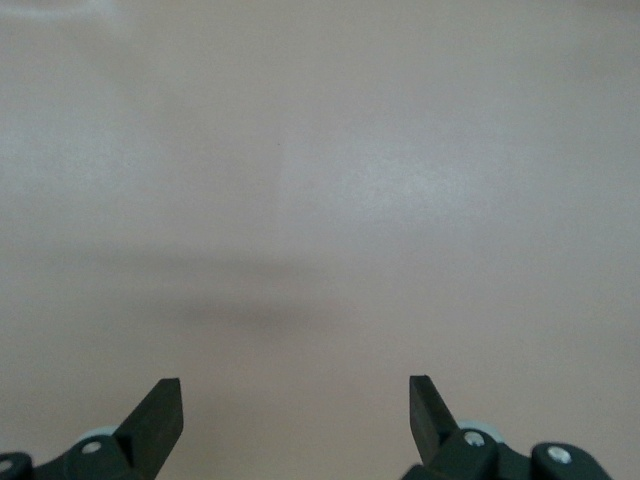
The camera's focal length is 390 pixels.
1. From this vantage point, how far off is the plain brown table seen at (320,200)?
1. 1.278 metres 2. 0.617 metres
2
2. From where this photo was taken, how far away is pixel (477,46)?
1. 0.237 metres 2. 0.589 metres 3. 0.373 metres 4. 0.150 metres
2
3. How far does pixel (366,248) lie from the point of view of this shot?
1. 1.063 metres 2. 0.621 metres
2
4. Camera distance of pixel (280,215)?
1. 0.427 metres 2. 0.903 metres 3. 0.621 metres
3
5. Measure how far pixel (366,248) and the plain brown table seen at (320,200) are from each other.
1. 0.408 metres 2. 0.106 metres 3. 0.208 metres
2
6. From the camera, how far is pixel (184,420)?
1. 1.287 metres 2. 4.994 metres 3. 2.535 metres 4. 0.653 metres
4
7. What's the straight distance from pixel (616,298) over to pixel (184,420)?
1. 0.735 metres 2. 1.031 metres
1
